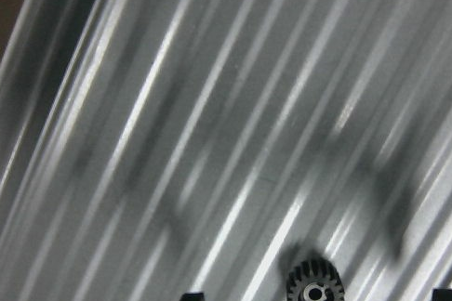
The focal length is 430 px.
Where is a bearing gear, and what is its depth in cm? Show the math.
Position in the image: (314, 285)
Edge pixels: (286, 290), (343, 290)
Span in the image = 343 - 286 = 57 px
Real span ≈ 2.1 cm
Depth = focal length * real span / span in the image = 430 * 2.1 / 57 = 15.8 cm
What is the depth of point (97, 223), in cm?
16.9
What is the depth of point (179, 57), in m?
0.158
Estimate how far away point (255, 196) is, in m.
0.166
